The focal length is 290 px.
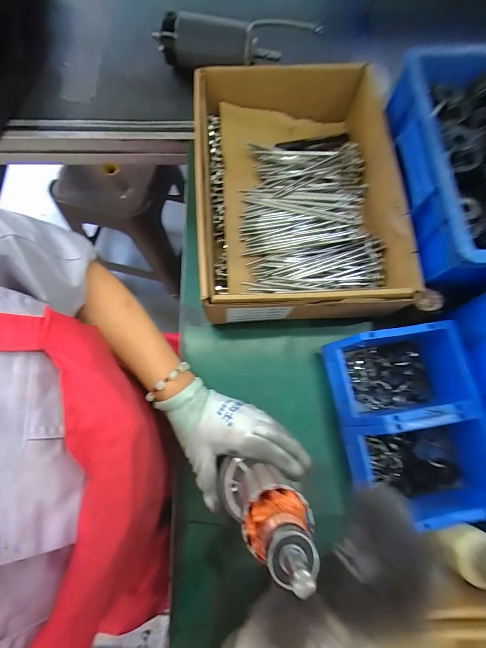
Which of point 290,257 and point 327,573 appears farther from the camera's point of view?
point 290,257

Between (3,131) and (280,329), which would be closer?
(280,329)

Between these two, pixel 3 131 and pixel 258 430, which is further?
pixel 3 131

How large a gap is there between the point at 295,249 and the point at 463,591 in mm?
400

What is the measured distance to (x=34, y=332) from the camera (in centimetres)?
19.5

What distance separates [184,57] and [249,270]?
506mm

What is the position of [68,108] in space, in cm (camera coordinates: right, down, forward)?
(-32.6, -40.4, 54.9)

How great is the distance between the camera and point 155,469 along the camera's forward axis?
1.033ft

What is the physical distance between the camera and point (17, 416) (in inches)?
7.02

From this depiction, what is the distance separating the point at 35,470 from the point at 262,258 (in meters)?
0.323

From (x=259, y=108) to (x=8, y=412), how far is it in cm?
54.3

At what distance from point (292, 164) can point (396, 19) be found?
34.03 inches

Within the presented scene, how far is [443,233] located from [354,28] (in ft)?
2.832

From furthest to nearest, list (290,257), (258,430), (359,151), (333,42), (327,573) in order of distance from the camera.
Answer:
(333,42) > (359,151) > (290,257) > (258,430) > (327,573)

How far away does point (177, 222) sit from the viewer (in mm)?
1256

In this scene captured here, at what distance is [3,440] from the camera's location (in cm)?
17.0

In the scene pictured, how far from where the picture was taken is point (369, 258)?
15.91 inches

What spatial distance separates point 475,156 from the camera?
14.08 inches

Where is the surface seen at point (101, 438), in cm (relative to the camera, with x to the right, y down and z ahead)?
(-10.1, 8.2, 20.8)

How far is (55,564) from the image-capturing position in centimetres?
19.3

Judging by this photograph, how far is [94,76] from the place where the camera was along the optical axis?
590 mm

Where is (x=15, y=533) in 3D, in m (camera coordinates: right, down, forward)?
(-0.130, 0.119, 0.167)

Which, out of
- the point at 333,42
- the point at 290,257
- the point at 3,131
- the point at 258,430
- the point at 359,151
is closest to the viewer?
the point at 258,430
